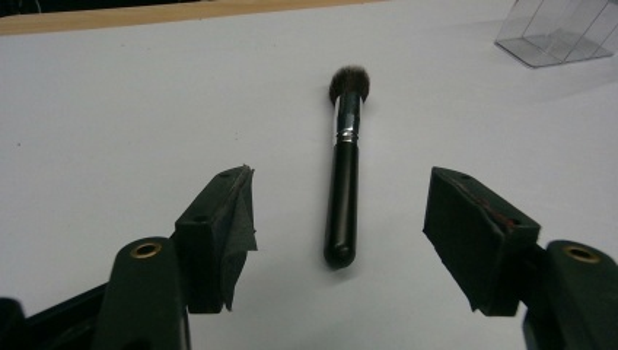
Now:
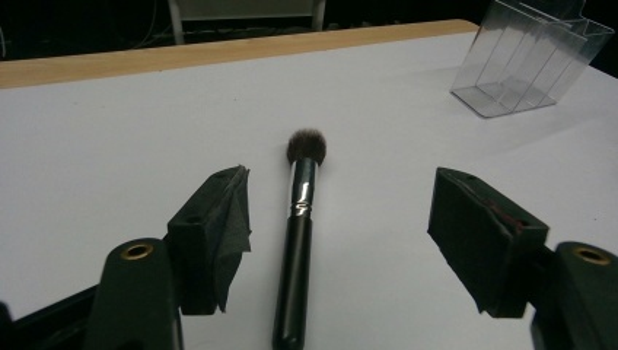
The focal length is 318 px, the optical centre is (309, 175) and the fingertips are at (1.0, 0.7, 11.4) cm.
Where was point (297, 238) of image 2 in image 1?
[345, 163]
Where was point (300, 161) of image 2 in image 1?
[345, 95]
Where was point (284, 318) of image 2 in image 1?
[337, 229]
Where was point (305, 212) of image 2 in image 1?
[352, 139]
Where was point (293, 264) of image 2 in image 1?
[344, 185]
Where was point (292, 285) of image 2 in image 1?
[344, 202]
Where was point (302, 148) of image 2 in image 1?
[346, 83]
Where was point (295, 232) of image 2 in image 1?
[343, 157]
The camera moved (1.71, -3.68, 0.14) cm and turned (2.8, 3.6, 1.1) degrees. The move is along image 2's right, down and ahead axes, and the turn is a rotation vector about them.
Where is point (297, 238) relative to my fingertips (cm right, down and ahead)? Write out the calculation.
In image 1: (345, 163)
Lens distortion: small
Without the rotation = (345, 163) rotated by (-2.8, -3.6, -1.1) degrees = (325, 178)
Shift in y = 178 − 238 = -60 px
Pixels from centre = 178 − 175 = 3 px
Depth = (focal length × move down − pixels from centre × move ahead) ÷ shift = (318 × (-3.68) − 3 × 0.14) ÷ (-60) = (-1170.24 − 0.42) ÷ (-60) = -1170.66 ÷ (-60) = 19.5 cm
Right of the camera = (x − centre x) × depth ÷ focal length = (297 − 309) × 19.5 ÷ 318 = -0.7 cm
Down from the camera = (y − centre y) × depth ÷ focal length = (238 − 175) × 19.5 ÷ 318 = 3.9 cm
Offset = (right, down, depth) − fingertips = (-0.7, 3.9, 19.5) − (1.0, 0.7, 11.4) = (-1.7, 3.2, 8.1) cm
Between the fingers? no
